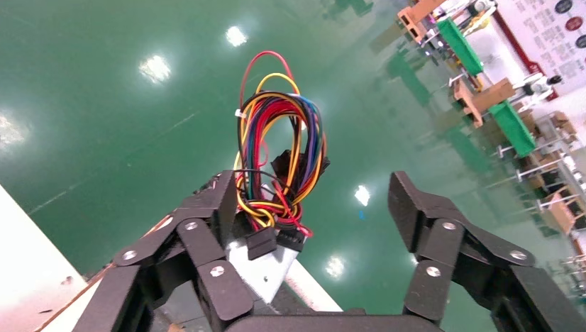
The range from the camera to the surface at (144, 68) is 146 centimetres.
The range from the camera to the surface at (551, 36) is 354 centimetres.
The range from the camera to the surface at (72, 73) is 122 centimetres.
